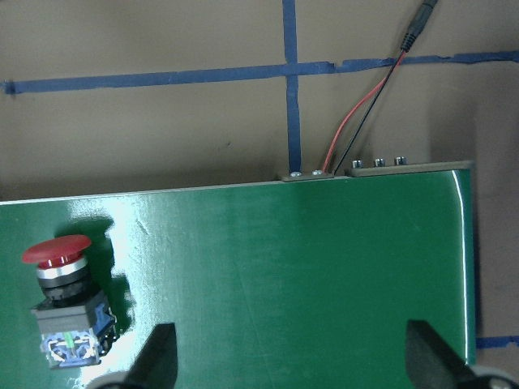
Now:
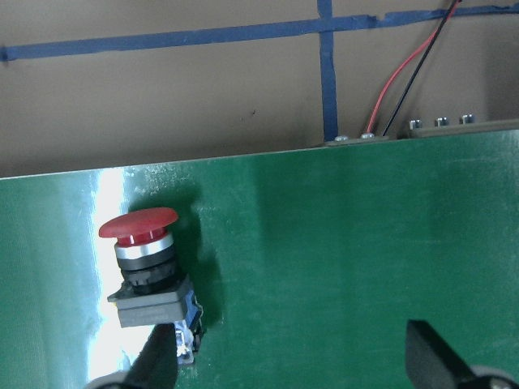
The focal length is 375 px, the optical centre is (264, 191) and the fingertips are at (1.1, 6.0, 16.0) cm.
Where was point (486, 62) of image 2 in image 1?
[429, 105]
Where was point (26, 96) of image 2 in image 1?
[30, 125]
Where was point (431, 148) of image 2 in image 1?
[368, 186]
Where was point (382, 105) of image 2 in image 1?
[338, 140]
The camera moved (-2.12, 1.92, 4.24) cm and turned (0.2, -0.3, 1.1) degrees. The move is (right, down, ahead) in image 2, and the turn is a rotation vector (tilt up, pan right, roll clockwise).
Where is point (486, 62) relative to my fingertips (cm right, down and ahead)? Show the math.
Match in image 1: (429, 105)
Lens distortion: small
Without the rotation = (429, 105) rotated by (-0.2, 0.3, -1.1) degrees = (430, 103)
Shift in x = 430 − 486 = -56 px
Pixels from centre = 430 − 264 = 166 px
Depth = (focal length × move right − pixels from centre × move ahead) ÷ shift = (375 × (-2.12) − 166 × 4.24) ÷ (-56) = (-795 − 703.84) ÷ (-56) = -1498.84 ÷ (-56) = 26.8 cm
Right of the camera = (x − centre x) × depth ÷ focal length = (486 − 264) × 26.8 ÷ 375 = 15.9 cm
Down from the camera = (y − centre y) × depth ÷ focal length = (62 − 191) × 26.8 ÷ 375 = -9.2 cm
Offset = (right, down, depth) − fingertips = (15.9, -9.2, 26.8) − (1.1, 6.0, 16.0) = (14.8, -15.2, 10.8) cm
Would the fingertips close on that exact spot? no
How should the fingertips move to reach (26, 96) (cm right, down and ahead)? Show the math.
Match in image 1: (30, 125)
Lens distortion: small
Without the rotation = (30, 125) rotated by (-0.2, 0.3, -1.1) degrees = (32, 131)
Shift in y = 131 − 96 = 35 px
Pixels from centre = 131 − 191 = -60 px
Depth = (focal length × move down − pixels from centre × move ahead) ÷ shift = (375 × 1.92 − (-60) × 4.24) ÷ 35 = (720 − (-254.4)) ÷ 35 = 974.4 ÷ 35 = 27.8 cm
Right of the camera ≈ -17.7 cm
Down from the camera ≈ -7.2 cm
Offset = (right, down, depth) − fingertips = (-17.7, -7.2, 27.8) − (1.1, 6.0, 16.0) = (-18.8, -13.2, 11.8) cm
Would the fingertips close on that exact spot? no
